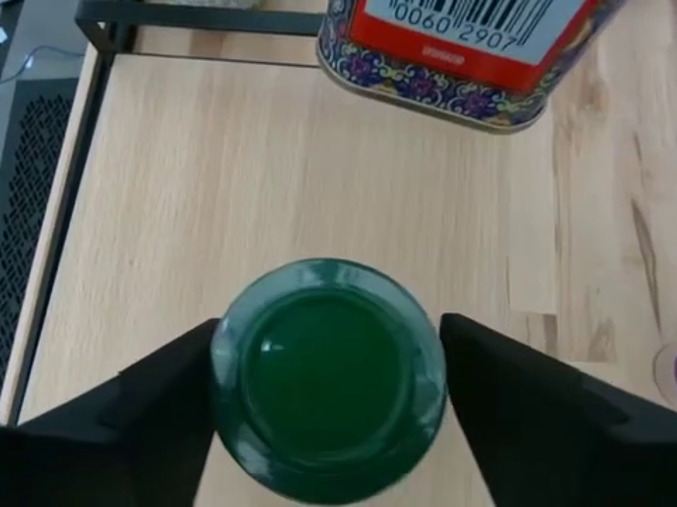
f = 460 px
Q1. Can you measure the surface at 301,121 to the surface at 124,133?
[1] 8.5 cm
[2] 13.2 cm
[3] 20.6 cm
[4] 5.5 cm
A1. [1]

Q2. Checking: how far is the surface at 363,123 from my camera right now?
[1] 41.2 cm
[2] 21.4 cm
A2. [2]

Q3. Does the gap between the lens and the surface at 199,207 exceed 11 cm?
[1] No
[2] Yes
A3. [2]

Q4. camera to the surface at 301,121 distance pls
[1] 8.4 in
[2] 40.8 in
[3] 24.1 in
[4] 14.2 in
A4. [1]

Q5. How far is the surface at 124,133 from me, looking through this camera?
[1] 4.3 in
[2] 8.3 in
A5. [2]

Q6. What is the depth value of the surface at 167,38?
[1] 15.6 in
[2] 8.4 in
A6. [2]

